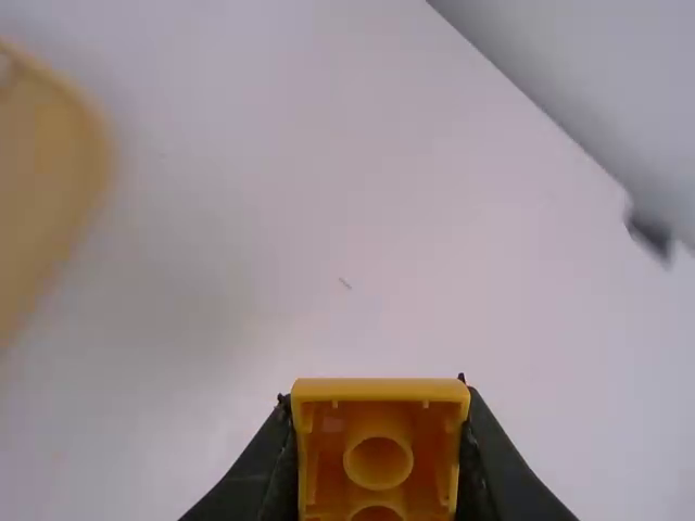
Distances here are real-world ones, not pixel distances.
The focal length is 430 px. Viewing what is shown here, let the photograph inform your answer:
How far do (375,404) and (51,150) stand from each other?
0.568 ft

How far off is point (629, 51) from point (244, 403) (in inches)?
11.99

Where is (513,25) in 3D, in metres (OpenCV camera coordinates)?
(0.103, -0.158, 0.277)

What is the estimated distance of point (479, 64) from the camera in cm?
27.9

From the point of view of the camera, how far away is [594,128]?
329 mm

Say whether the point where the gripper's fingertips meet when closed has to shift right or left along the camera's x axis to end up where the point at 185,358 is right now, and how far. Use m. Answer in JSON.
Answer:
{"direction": "left", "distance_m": 0.078}

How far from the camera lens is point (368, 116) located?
23.9 cm

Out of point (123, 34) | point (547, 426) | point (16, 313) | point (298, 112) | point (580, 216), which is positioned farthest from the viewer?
point (580, 216)

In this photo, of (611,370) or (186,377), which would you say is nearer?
(186,377)

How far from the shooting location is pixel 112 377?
0.584ft

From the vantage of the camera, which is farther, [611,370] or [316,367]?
[611,370]

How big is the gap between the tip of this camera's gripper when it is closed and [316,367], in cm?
12.7

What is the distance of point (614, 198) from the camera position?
1.101ft

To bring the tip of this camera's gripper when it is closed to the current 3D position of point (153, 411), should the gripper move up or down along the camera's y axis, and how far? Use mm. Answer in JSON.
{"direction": "down", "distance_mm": 30}

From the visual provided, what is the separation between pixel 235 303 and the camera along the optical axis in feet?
0.662

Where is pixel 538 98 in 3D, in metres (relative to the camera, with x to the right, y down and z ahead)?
(0.138, -0.127, 0.321)

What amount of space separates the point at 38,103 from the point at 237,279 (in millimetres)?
106

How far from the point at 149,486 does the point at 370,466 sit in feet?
0.528

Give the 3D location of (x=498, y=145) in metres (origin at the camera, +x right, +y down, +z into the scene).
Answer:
(0.095, -0.079, 0.282)

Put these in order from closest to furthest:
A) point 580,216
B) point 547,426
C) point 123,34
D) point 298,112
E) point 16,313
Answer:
point 16,313 → point 123,34 → point 298,112 → point 547,426 → point 580,216

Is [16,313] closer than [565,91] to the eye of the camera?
Yes

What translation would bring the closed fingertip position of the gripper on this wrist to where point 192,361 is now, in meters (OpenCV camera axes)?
(-0.075, 0.010, 0.097)

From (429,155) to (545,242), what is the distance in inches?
4.34

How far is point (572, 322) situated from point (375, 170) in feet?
0.613

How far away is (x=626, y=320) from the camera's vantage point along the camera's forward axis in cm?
33.4

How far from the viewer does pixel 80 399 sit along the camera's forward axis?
0.173m

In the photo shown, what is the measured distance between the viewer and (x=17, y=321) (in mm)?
164
